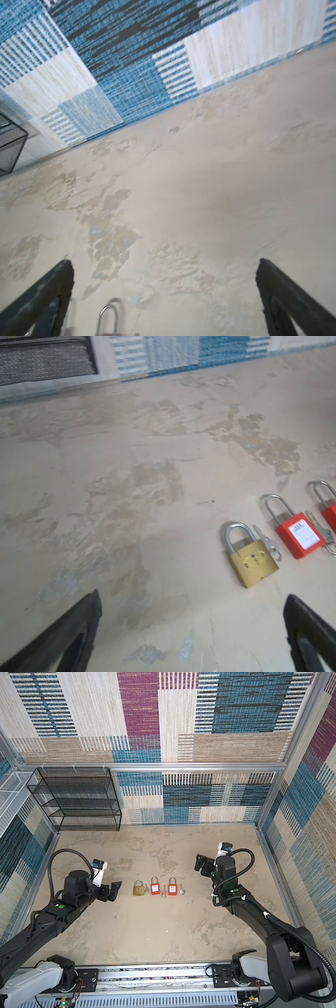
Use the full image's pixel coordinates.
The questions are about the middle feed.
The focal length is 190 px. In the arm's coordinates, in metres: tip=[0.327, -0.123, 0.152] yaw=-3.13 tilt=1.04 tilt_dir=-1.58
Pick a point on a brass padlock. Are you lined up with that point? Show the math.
Brass padlock: at (252, 563)
Spot straight below the gripper: (185, 619)
Gap right in the image ≈ 0.079 m
Gap up in the image ≈ 0.053 m
Image right, in the arm's axes = (cos(yaw), sin(yaw)) = (cos(-3.13), sin(-3.13)) = (-1.000, -0.012)
Image up, in the arm's axes = (-sin(yaw), cos(yaw)) = (0.012, -1.000)
Move = gap right · image right + gap up · image up = 0.079 · (-1.000, -0.012) + 0.053 · (0.012, -1.000) = (-0.078, -0.054) m
New position = tip + move = (0.327, -0.123) + (-0.078, -0.054) = (0.249, -0.177) m
Length of the move = √((-0.078)² + (-0.054)²) = 0.095 m
Lined up (within 0.02 m)? 0.095 ≥ 0.02, so no
